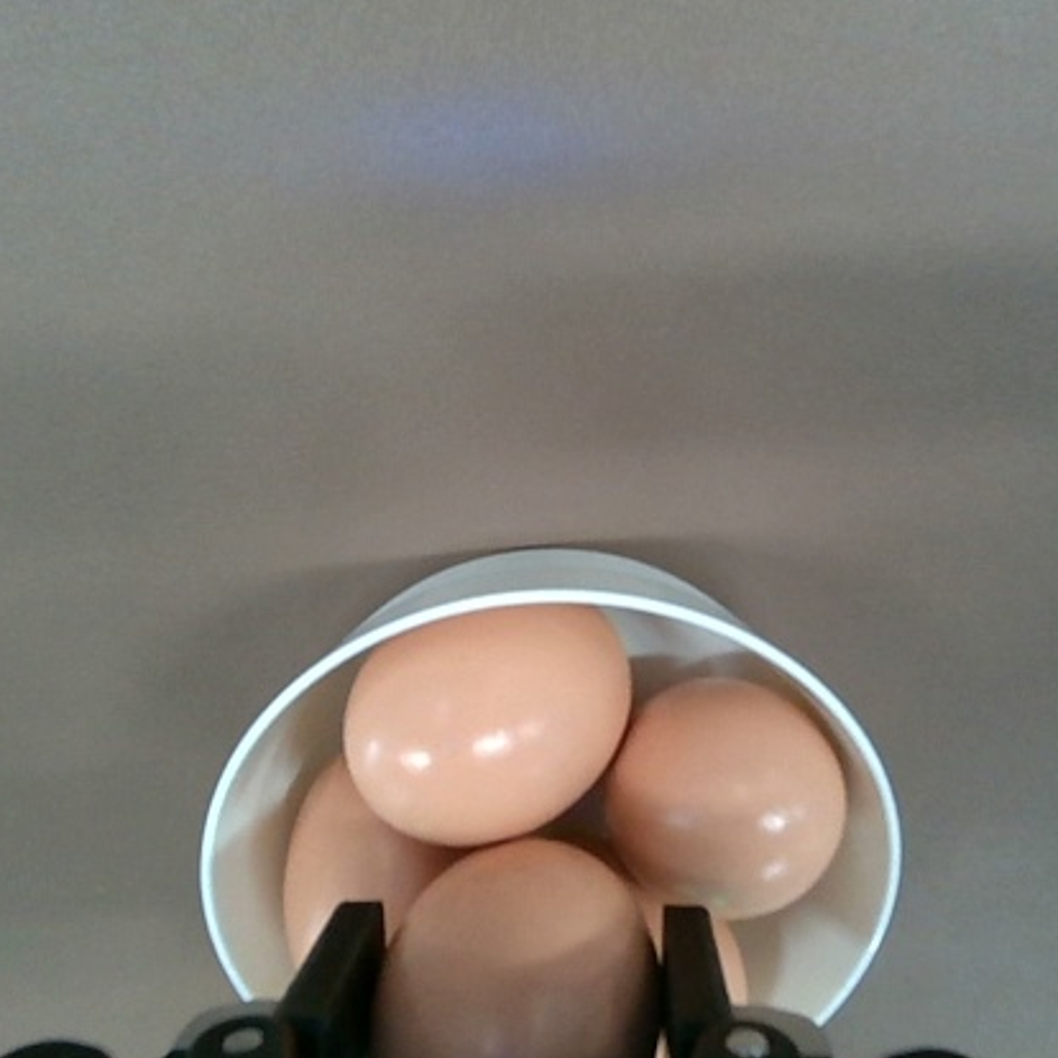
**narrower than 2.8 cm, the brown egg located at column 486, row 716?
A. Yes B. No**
B

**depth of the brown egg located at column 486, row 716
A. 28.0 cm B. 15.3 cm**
B

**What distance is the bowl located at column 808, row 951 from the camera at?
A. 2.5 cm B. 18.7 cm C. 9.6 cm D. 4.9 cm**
B

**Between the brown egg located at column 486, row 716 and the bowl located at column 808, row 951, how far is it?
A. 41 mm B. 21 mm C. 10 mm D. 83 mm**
D

